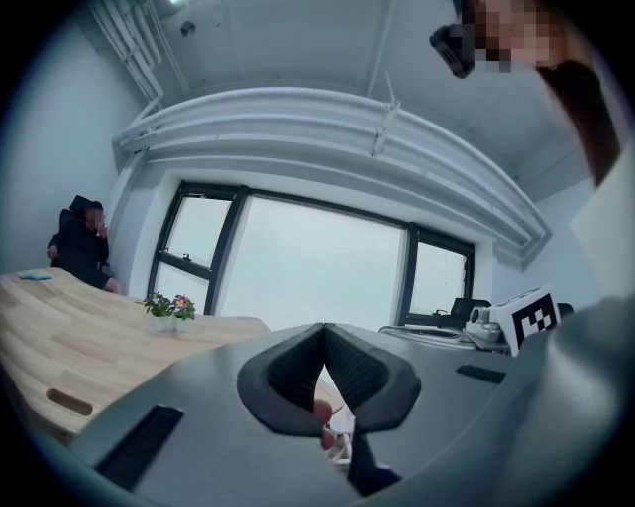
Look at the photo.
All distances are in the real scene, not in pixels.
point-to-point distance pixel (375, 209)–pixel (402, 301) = 84 centimeters.
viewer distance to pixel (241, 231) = 132 centimeters.
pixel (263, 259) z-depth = 128 centimeters.
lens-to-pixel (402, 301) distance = 117 centimeters.
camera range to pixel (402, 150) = 79 centimeters.
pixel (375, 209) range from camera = 125 centimeters.
